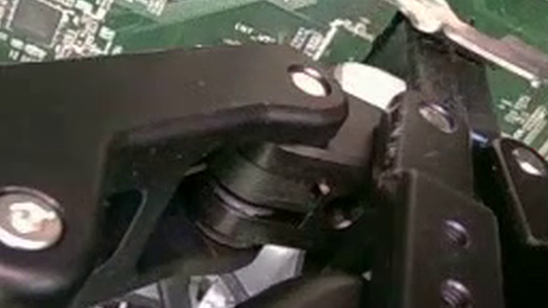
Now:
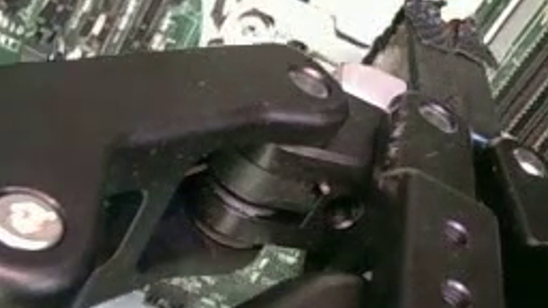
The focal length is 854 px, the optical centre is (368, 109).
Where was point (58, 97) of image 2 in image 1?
on the gripper
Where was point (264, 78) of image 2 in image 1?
on the gripper
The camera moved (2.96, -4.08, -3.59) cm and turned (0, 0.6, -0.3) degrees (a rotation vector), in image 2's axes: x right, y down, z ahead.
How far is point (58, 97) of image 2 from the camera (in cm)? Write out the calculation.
In image 1: it moves with the camera, so can't triangulate
Estimated depth: about 8.4 cm
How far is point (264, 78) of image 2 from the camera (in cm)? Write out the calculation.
In image 1: it moves with the camera, so can't triangulate
Estimated depth: about 10.9 cm
